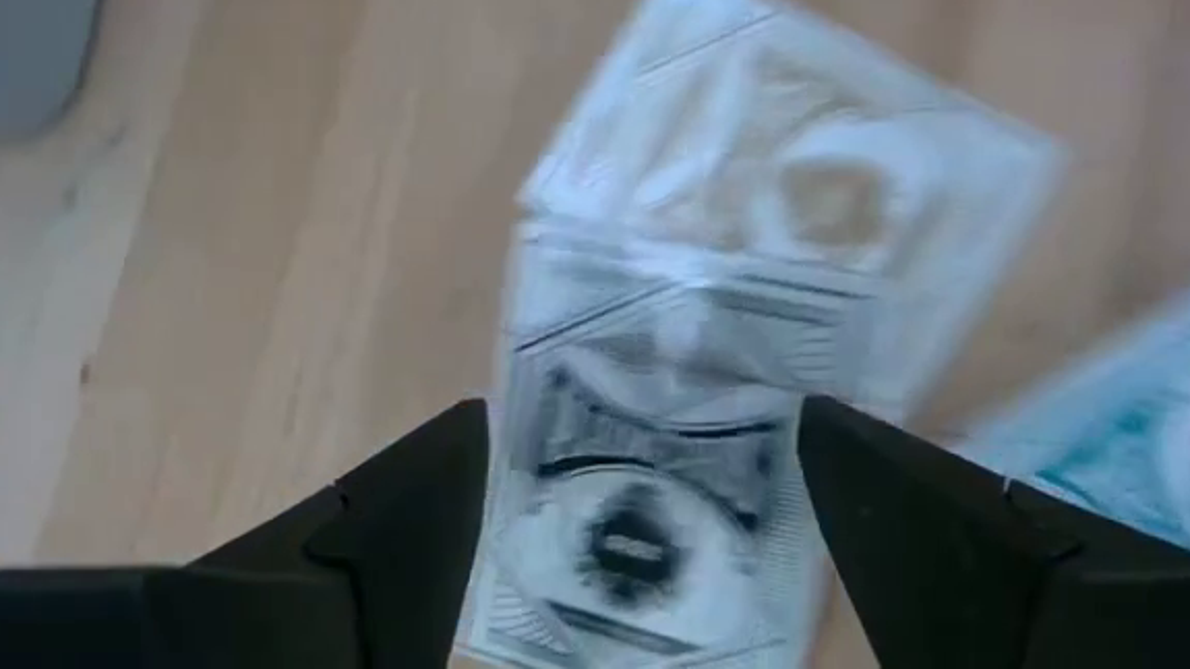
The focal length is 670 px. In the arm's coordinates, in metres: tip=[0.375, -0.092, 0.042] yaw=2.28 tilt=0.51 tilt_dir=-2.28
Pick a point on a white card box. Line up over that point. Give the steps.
White card box: at (665, 450)
Going straight down, the gripper lands at: (638, 418)
Offset right in the image: about 0.005 m
Offset up in the image: about -0.005 m
Image right, in the arm's axes = (cos(yaw), sin(yaw)) = (cos(2.28), sin(2.28)) = (-0.651, 0.759)
Image up, in the arm's axes = (-sin(yaw), cos(yaw)) = (-0.759, -0.651)
Move = offset right * image right + offset up * image up = 0.005 * (-0.651, 0.759) + (-0.005) * (-0.759, -0.651) = (0.001, 0.007) m
New position = tip + move = (0.375, -0.092) + (0.001, 0.007) = (0.376, -0.085) m
Distance to move = sqrt(0.001^2 + 0.007^2) = 0.007 m
Lined up already (within 0.02 m)? 0.007 < 0.02, so yes
